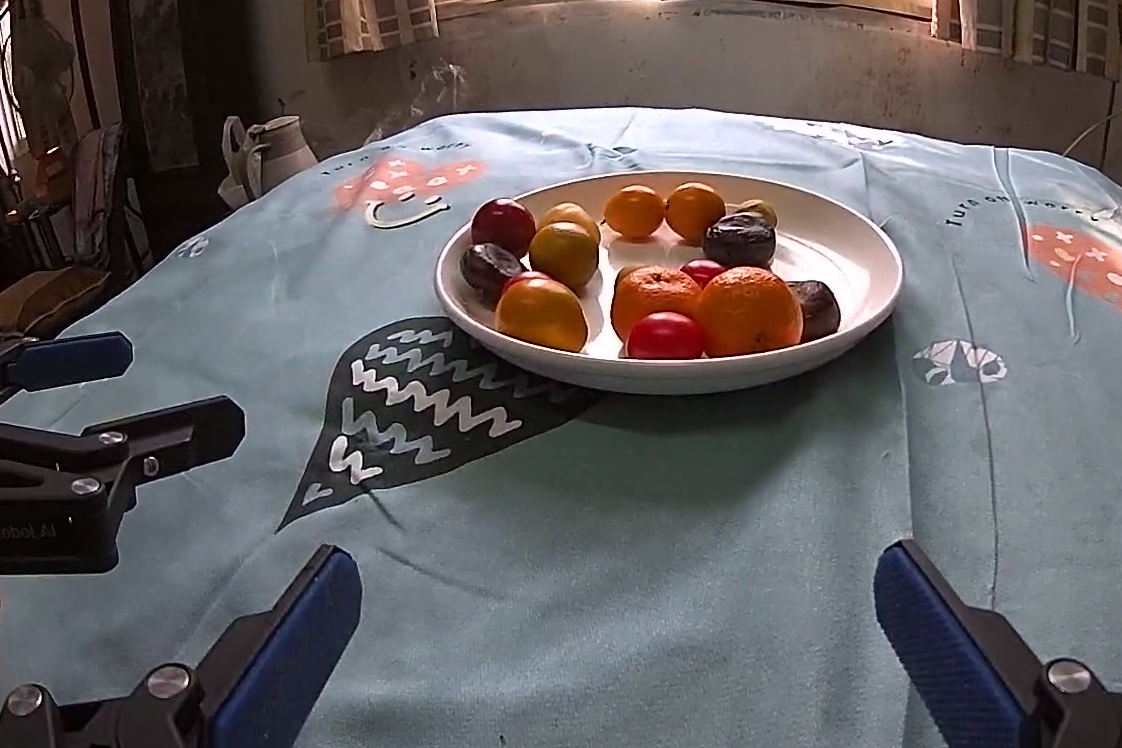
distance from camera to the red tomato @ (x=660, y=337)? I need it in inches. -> 9.6 in
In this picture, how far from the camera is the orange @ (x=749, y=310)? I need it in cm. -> 24.2 cm
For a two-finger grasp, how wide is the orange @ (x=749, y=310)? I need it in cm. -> 4.2 cm
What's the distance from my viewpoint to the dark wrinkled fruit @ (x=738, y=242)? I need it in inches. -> 13.4 in
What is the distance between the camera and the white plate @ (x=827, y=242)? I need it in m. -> 0.358 m
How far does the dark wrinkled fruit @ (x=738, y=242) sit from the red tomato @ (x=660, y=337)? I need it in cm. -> 12.5 cm
